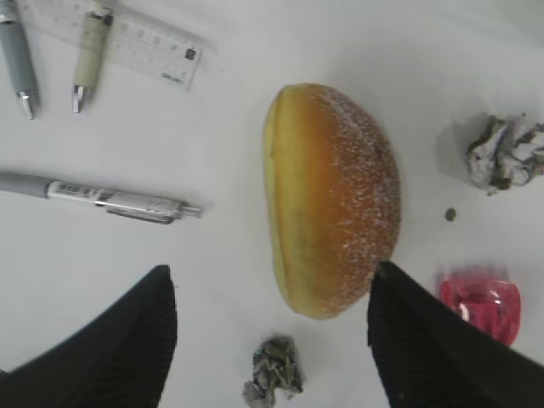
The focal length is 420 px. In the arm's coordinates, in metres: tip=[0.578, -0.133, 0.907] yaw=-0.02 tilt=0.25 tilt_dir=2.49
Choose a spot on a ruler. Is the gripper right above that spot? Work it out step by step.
Ruler: pixel (165, 53)
Spot straight below the gripper: (294, 209)
Error right in the picture ≈ -0.081 m
Error up in the picture ≈ 0.065 m
Picture right, in the arm's axes = (cos(yaw), sin(yaw)) = (cos(-0.02), sin(-0.02)) = (1.000, -0.020)
Picture up, in the arm's axes = (-sin(yaw), cos(yaw)) = (0.020, 1.000)
Move = error right · picture right + error up · picture up = -0.081 · (1.000, -0.020) + 0.065 · (0.020, 1.000) = (-0.080, 0.067) m
New position = tip + move = (0.578, -0.133) + (-0.080, 0.067) = (0.498, -0.066) m
Length of the move = √((-0.080)² + 0.067²) = 0.104 m
Lined up (within 0.02 m)? 0.104 ≥ 0.02, so no
